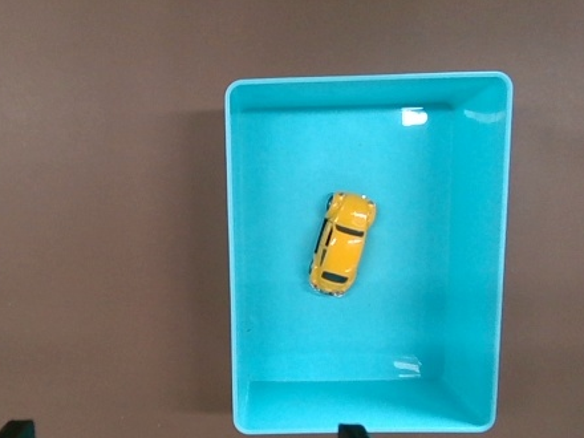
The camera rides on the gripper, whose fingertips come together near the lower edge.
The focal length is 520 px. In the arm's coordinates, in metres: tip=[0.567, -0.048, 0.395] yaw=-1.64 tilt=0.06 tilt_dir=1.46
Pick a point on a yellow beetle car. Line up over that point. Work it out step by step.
Yellow beetle car: at (341, 246)
Spot straight below the gripper: (228, 278)
Gap right in the picture ≈ 0.112 m
Gap up in the picture ≈ 0.021 m
Picture right, in the arm's axes = (cos(yaw), sin(yaw)) = (cos(-1.64), sin(-1.64)) = (-0.069, -0.998)
Picture up, in the arm's axes = (-sin(yaw), cos(yaw)) = (0.998, -0.069)
Move = gap right * picture right + gap up * picture up = 0.112 * (-0.069, -0.998) + 0.021 * (0.998, -0.069) = (0.013, -0.113) m
Target = tip + move = (0.567, -0.048) + (0.013, -0.113) = (0.580, -0.161) m
Length of the move = sqrt(0.013^2 + (-0.113)^2) = 0.114 m
Lined up to begin with (within 0.02 m)? 0.114 >= 0.02, so no
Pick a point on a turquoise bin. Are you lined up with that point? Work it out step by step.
Turquoise bin: at (234, 262)
Spot straight below the gripper: (228, 278)
Gap right in the picture ≈ 0.006 m
Gap up in the picture ≈ 0.015 m
Picture right, in the arm's axes = (cos(yaw), sin(yaw)) = (cos(-1.64), sin(-1.64)) = (-0.069, -0.998)
Picture up, in the arm's axes = (-sin(yaw), cos(yaw)) = (0.998, -0.069)
Move = gap right * picture right + gap up * picture up = 0.006 * (-0.069, -0.998) + 0.015 * (0.998, -0.069) = (0.015, -0.007) m
Target = tip + move = (0.567, -0.048) + (0.015, -0.007) = (0.582, -0.055) m
Length of the move = sqrt(0.015^2 + (-0.007)^2) = 0.017 m
Lined up (within 0.02 m)? 0.017 < 0.02, so yes
